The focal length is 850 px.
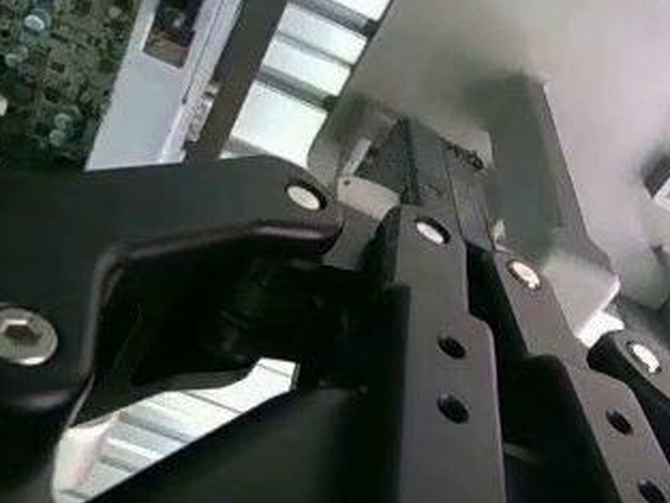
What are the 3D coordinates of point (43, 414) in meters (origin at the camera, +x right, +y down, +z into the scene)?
(-0.024, 0.013, 0.070)

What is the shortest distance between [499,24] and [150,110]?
7.74 inches

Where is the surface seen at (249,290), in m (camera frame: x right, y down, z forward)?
(-0.011, 0.005, 0.109)

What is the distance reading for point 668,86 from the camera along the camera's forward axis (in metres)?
0.360

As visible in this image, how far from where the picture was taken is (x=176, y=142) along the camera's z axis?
219 millimetres

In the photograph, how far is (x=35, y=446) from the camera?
7.3 centimetres

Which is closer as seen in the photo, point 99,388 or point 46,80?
point 99,388

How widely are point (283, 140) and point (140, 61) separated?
7.93 inches

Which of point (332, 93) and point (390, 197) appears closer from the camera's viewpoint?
point (390, 197)

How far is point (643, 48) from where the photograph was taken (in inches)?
13.82

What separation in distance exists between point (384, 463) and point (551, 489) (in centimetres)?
2.6

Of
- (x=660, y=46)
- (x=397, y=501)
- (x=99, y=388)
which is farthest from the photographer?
(x=660, y=46)

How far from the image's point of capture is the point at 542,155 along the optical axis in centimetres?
30.3

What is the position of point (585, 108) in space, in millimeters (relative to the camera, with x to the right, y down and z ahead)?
(111, -63, 369)

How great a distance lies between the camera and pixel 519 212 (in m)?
0.294

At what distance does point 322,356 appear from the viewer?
0.378ft

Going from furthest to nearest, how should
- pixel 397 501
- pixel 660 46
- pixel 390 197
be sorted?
pixel 660 46, pixel 390 197, pixel 397 501

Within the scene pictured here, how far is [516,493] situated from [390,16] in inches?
11.48

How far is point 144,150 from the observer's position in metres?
0.208

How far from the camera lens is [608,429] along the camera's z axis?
93 mm

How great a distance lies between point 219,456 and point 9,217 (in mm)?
32

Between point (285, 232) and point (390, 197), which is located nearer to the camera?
point (285, 232)

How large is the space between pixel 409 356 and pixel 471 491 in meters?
0.018
